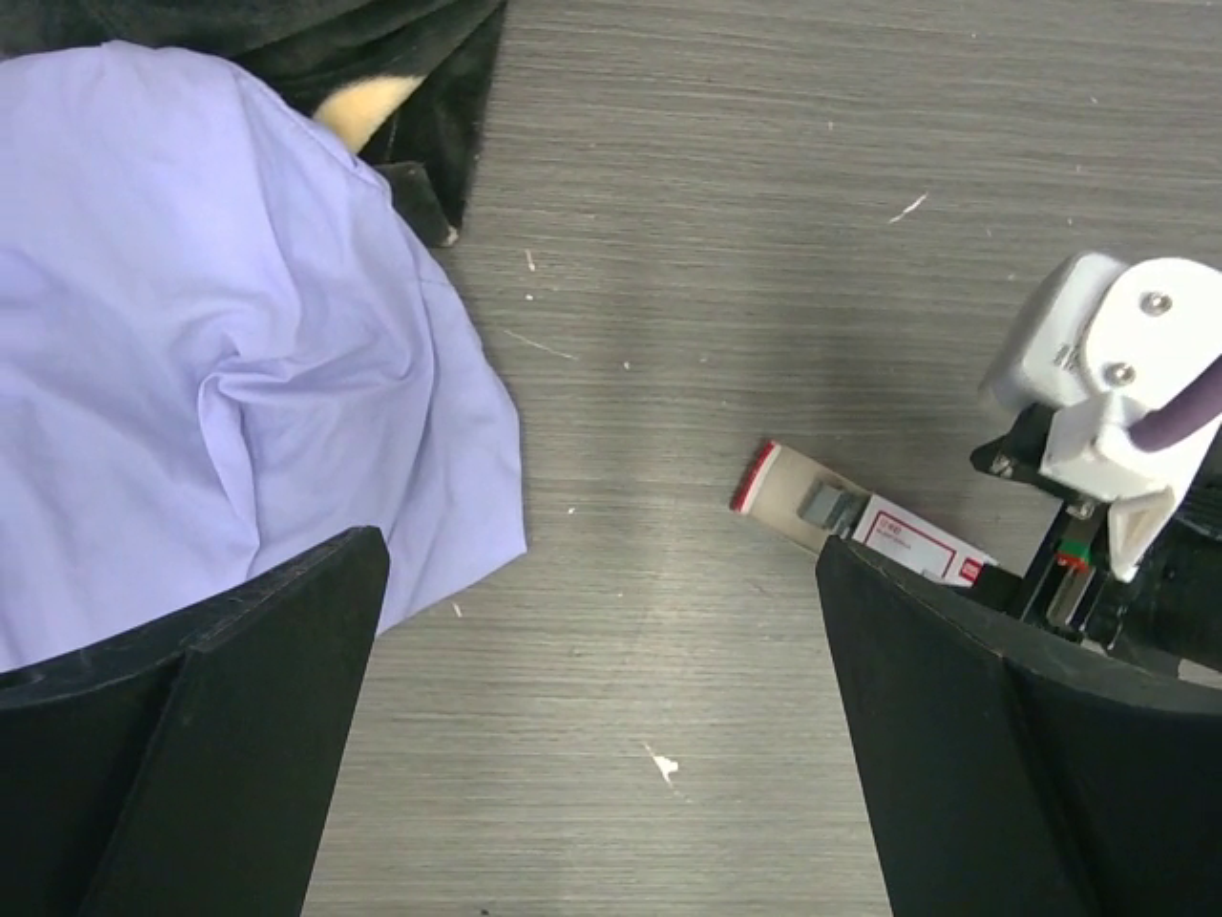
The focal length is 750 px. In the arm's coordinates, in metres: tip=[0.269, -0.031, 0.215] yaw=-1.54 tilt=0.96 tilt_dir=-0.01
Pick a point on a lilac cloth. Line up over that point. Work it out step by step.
Lilac cloth: pixel (230, 346)
Going straight down, the gripper lands at: (576, 530)
Gap right in the picture ≈ -0.134 m
Gap up in the picture ≈ 0.068 m
Picture right, in the arm's axes = (cos(yaw), sin(yaw)) = (cos(-1.54), sin(-1.54)) = (0.031, -1.000)
Picture up, in the arm's axes = (-sin(yaw), cos(yaw)) = (1.000, 0.031)
Move = gap right * picture right + gap up * picture up = -0.134 * (0.031, -1.000) + 0.068 * (1.000, 0.031) = (0.064, 0.136) m
Target = tip + move = (0.269, -0.031) + (0.064, 0.136) = (0.333, 0.105) m
Length of the move = sqrt(0.064^2 + 0.136^2) = 0.150 m
Lined up already (within 0.02 m)? 0.150 >= 0.02, so no
